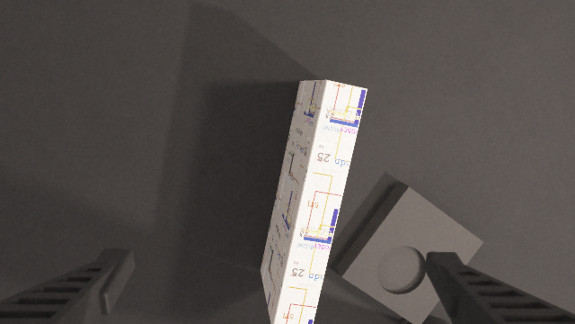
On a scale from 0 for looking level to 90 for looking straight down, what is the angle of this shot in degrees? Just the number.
77
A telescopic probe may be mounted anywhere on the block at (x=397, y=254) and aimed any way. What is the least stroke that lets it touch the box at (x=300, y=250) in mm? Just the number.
46
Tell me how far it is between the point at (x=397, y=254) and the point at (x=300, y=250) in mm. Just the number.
159
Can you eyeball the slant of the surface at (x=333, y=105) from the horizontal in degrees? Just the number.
0
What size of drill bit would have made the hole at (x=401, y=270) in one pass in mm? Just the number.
52
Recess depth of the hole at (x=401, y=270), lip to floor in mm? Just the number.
7
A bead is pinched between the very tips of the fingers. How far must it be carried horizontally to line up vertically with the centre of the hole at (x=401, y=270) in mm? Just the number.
202
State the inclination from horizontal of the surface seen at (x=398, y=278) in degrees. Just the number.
0
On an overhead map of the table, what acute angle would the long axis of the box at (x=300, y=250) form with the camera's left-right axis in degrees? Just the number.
78
